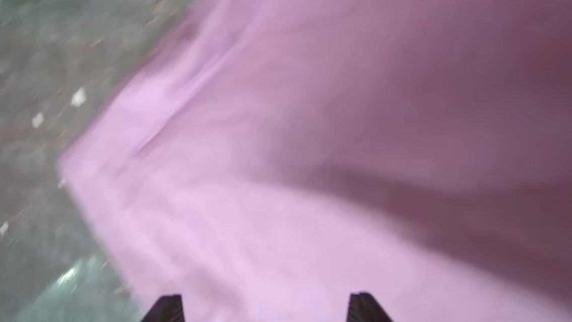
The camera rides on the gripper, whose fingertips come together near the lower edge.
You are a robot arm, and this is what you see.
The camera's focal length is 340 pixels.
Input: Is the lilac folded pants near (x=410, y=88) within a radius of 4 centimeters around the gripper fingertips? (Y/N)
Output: N
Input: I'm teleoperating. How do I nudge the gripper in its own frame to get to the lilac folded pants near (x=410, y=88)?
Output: right by 5.3 centimeters, up by 4.4 centimeters, forward by 5.3 centimeters
